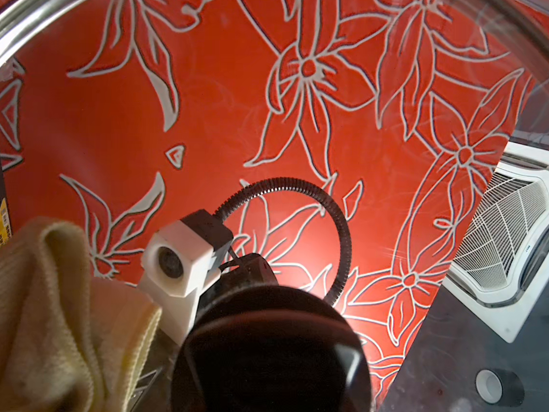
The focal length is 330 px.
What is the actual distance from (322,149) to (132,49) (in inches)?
14.55

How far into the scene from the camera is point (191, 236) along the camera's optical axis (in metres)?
0.212

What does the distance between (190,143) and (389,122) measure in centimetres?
38.8

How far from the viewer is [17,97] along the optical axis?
536 mm

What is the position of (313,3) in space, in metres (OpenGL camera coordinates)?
(0.065, 0.321, -0.560)

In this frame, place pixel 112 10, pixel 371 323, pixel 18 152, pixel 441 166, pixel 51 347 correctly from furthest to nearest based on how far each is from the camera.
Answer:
pixel 371 323, pixel 441 166, pixel 18 152, pixel 112 10, pixel 51 347

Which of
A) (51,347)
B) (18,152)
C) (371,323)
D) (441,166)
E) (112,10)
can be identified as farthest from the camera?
(371,323)

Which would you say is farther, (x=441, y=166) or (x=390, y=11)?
(x=441, y=166)

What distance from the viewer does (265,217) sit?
26.40 inches

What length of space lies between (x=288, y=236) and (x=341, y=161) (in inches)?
7.19

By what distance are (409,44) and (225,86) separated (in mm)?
345

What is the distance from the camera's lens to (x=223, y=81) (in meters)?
0.576

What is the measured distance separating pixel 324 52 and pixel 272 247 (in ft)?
1.209

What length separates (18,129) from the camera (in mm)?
551

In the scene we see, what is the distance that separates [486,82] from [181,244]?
0.706 m

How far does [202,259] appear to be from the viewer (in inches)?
8.01

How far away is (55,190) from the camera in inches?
23.29

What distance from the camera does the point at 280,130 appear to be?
61.8cm

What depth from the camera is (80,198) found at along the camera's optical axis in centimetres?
60.3

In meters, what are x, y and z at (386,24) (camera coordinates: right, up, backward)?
(0.199, 0.302, -0.590)

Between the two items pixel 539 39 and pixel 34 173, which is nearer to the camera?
pixel 539 39

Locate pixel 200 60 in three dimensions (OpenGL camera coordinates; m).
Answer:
(-0.127, 0.231, -0.561)

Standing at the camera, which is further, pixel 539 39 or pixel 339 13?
pixel 339 13
